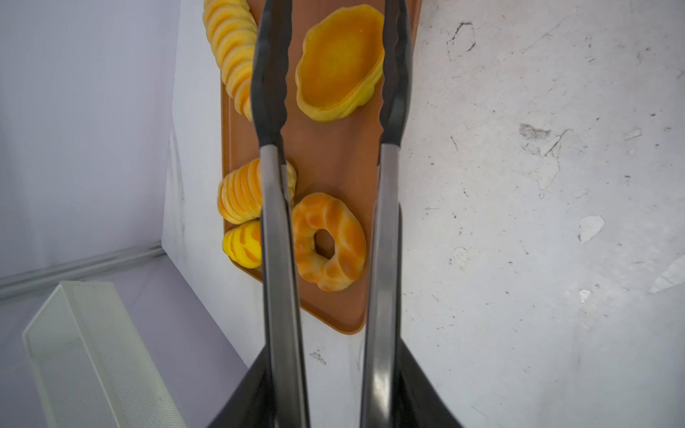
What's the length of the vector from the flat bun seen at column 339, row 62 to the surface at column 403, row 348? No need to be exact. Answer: I get 21 cm.
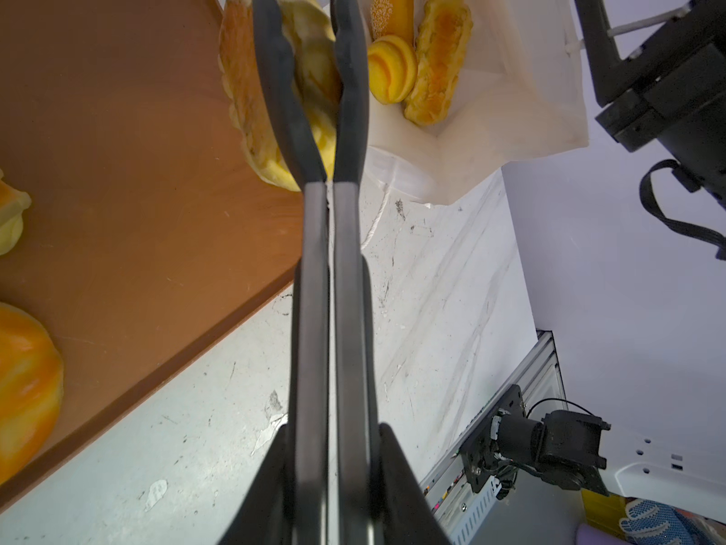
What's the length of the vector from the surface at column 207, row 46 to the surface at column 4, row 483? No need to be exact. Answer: I get 33 cm.
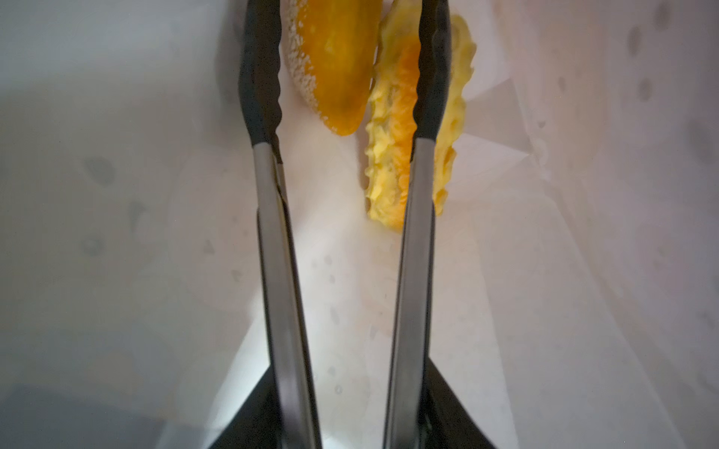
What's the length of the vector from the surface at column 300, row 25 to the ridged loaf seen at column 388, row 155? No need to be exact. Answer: I get 9 cm.
